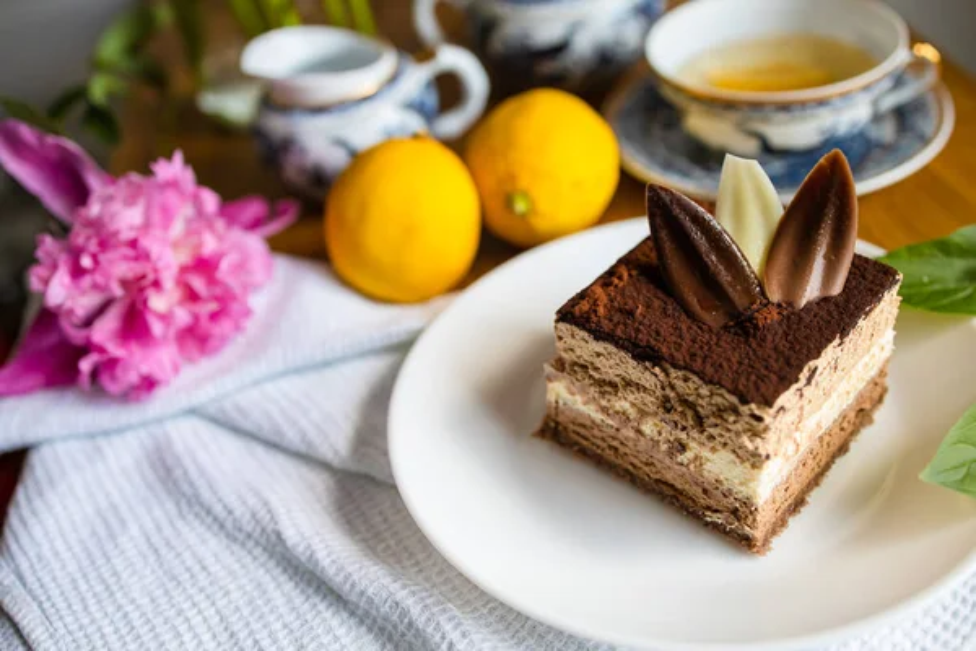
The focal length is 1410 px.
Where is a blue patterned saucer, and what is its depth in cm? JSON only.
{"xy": [786, 171], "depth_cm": 60.0}
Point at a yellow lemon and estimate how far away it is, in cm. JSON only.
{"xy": [404, 220], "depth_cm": 55.5}
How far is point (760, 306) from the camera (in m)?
0.475
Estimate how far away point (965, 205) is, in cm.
59.1
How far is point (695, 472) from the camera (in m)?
0.485
